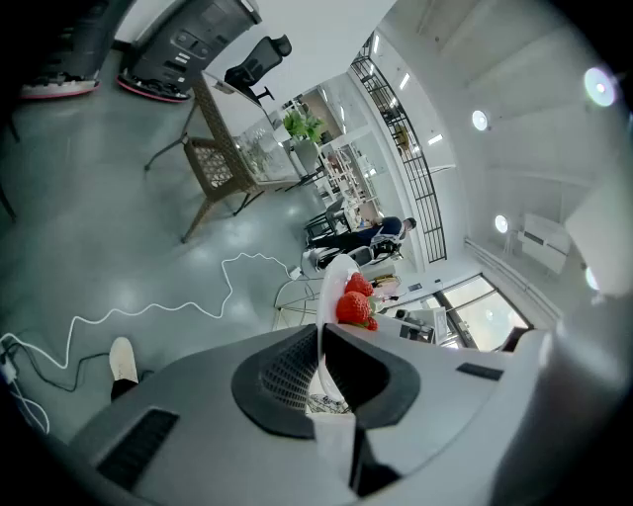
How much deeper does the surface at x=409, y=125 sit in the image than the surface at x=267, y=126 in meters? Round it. About 2.7 metres.
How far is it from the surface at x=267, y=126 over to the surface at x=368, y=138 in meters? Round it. About 4.7 metres.
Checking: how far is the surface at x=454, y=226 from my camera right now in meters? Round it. About 4.4 metres.
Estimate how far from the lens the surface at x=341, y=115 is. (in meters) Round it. About 4.1 metres.
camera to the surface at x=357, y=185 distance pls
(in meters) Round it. About 4.6 metres.
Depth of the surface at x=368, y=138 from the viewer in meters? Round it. About 4.0 metres.
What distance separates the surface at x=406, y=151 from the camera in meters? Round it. About 4.0 metres.
